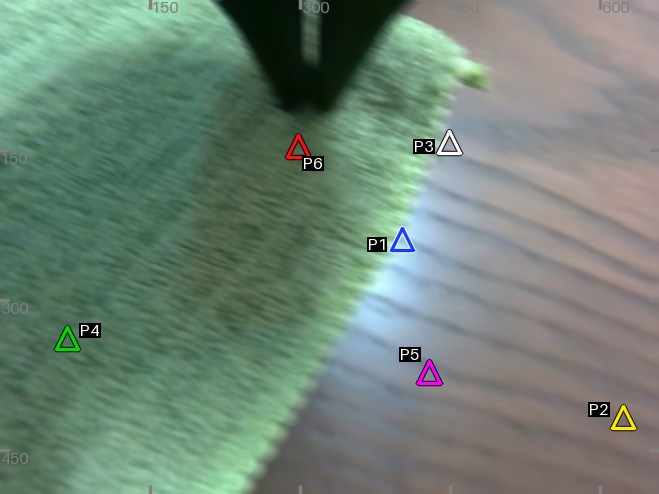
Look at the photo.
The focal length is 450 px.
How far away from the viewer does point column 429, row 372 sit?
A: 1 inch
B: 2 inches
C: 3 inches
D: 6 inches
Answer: C
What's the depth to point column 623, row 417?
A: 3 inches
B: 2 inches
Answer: A
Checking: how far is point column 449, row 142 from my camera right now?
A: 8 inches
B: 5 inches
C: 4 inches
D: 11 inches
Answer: C
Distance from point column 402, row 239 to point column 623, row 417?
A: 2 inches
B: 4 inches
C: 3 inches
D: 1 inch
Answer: A
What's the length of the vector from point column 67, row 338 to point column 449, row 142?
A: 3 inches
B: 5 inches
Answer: A
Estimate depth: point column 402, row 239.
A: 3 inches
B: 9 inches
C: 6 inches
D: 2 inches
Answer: A
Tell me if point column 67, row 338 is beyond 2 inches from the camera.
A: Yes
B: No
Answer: A
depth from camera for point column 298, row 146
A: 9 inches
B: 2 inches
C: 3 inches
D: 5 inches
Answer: C
